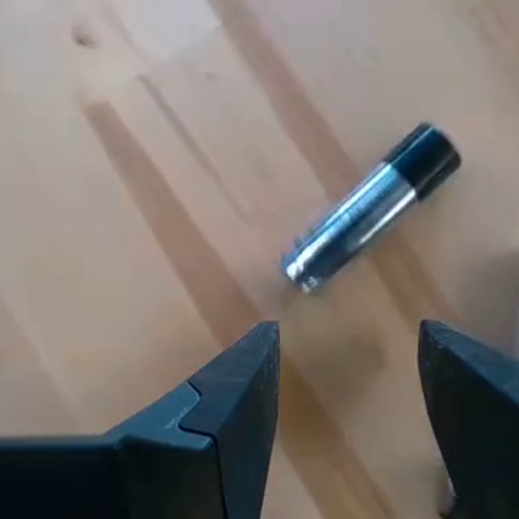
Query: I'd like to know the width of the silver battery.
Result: 1.1 centimetres
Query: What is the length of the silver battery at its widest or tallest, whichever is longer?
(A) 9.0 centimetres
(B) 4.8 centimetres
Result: B
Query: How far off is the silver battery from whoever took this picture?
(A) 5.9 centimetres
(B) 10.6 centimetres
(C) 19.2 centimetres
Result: B
